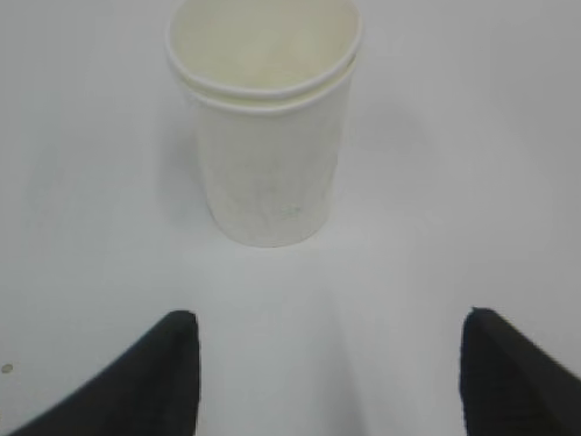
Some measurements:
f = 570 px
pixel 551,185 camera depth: 26.4 cm.
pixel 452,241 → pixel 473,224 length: 1.4 cm.
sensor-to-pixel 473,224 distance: 24.8 cm.
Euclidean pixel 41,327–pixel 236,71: 12.3 cm.
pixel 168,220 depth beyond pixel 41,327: 3.5 cm.
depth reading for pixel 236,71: 23.6 cm.
